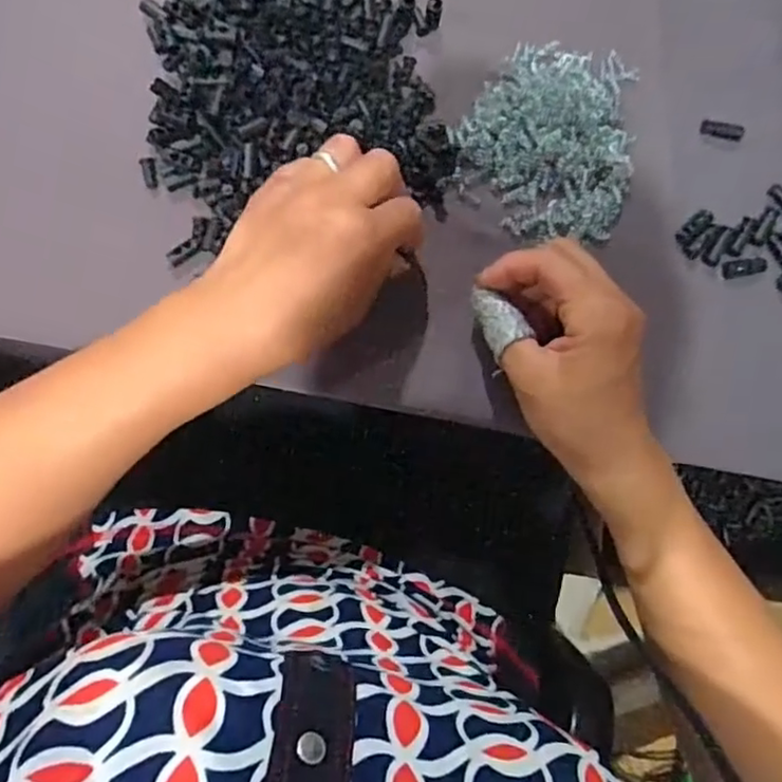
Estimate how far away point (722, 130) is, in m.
0.40
